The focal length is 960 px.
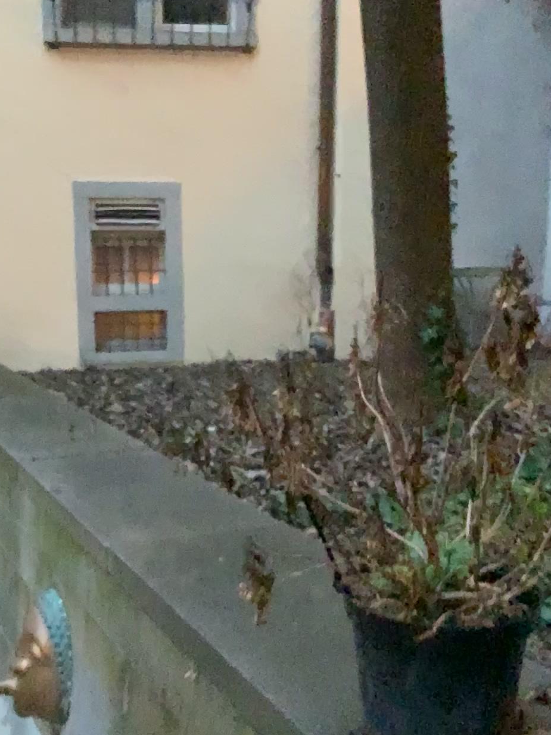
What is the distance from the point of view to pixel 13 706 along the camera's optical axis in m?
2.80

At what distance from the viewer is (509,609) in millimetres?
1308

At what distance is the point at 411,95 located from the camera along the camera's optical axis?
400 centimetres

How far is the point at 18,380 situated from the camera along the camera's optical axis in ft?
14.9

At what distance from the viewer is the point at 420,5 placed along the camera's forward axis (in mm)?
3949

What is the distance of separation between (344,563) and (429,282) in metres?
2.98

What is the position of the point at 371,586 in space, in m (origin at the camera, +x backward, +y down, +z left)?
(-1.35, 0.31, -0.14)

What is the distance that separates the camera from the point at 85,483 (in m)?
2.76

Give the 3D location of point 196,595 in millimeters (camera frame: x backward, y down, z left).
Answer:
(-1930, 467, 161)

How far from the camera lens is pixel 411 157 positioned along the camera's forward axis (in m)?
4.07

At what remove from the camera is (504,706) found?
1.33m

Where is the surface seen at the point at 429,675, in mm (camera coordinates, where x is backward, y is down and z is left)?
(-1262, 410, -205)

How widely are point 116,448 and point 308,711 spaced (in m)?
1.87

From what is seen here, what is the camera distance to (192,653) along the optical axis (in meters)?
1.76
